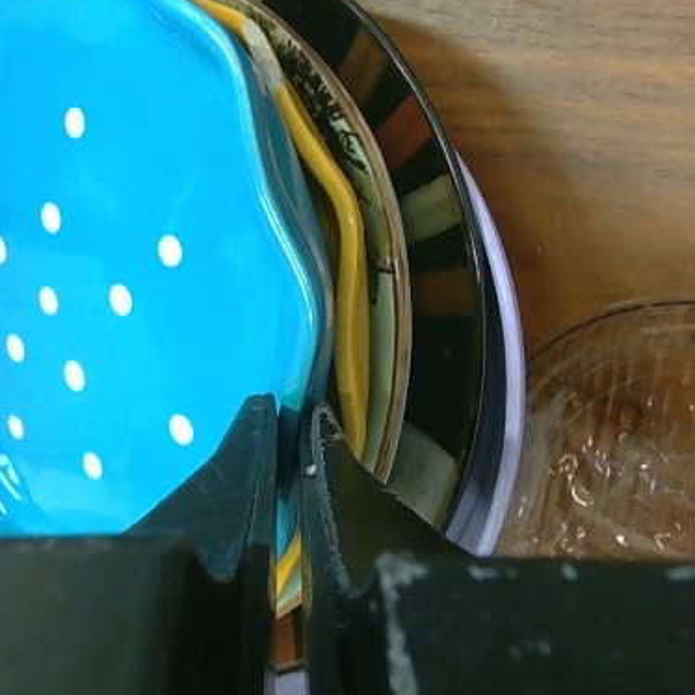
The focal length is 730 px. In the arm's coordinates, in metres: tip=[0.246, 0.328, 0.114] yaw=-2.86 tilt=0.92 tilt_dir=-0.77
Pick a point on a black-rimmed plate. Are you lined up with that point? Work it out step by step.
Black-rimmed plate: at (432, 223)
Spot straight below the gripper: (464, 354)
Error right in the picture ~ 0.021 m (measured parallel to the ground, though from here the point appears left of the landing spot)
Error up in the picture ~ 0.039 m
Picture right, in the arm's axes = (cos(yaw), sin(yaw)) = (cos(-2.86), sin(-2.86)) = (-0.961, -0.278)
Picture up, in the arm's axes = (-sin(yaw), cos(yaw)) = (0.278, -0.961)
Move = error right * picture right + error up * picture up = 0.021 * (-0.961, -0.278) + 0.039 * (0.278, -0.961) = (-0.009, -0.043) m
New position = tip + move = (0.246, 0.328) + (-0.009, -0.043) = (0.237, 0.285) m
Length of the move = sqrt((-0.009)**2 + (-0.043)**2) = 0.044 m
Lined up (within 0.02 m)? 0.044 >= 0.02, so no
